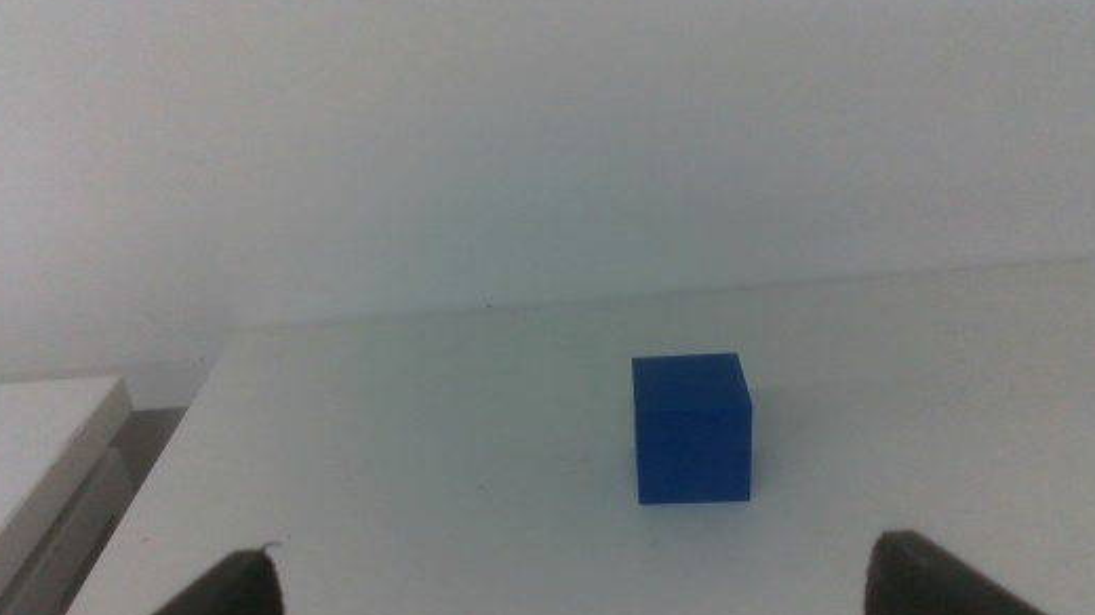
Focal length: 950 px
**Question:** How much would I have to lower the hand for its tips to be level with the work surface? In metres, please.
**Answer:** The tips are 0.179 m up.

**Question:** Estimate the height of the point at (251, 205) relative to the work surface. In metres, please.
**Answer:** Its height is 0.086 m.

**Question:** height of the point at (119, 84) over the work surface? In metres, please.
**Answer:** It's 0.166 m up.

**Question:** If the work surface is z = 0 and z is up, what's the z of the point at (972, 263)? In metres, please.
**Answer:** It's 0.000 m up.

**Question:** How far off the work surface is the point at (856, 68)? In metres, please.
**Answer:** It's 0.134 m up.

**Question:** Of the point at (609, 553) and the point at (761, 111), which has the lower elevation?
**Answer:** The point at (609, 553) is lower.

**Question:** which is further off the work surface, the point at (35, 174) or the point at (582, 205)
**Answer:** It's the point at (35, 174).

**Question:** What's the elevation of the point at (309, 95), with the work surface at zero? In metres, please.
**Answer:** It's 0.150 m up.

